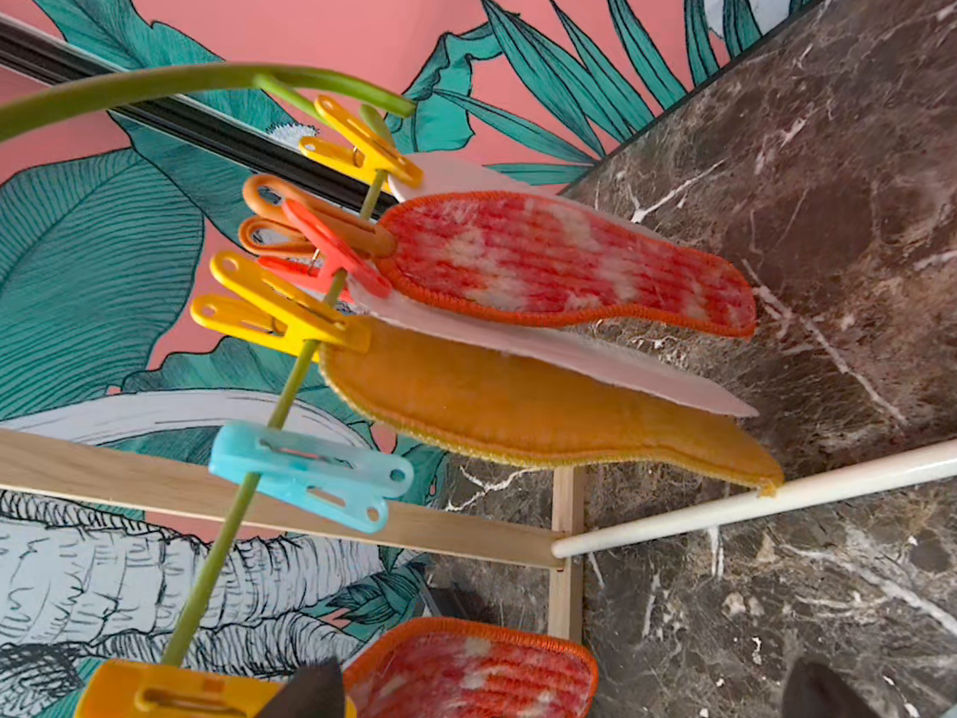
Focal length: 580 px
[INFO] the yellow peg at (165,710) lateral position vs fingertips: 8.7 centimeters to the left
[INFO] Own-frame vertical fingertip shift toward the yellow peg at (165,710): down
